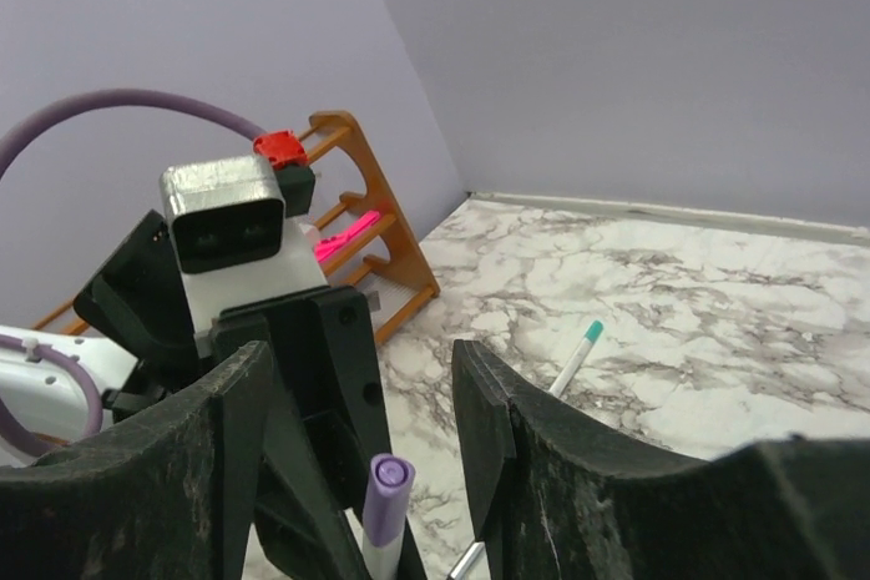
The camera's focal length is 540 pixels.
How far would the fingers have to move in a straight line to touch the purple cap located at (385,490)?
0.037 m
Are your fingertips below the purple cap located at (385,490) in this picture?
no
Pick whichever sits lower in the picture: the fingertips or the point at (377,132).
the fingertips
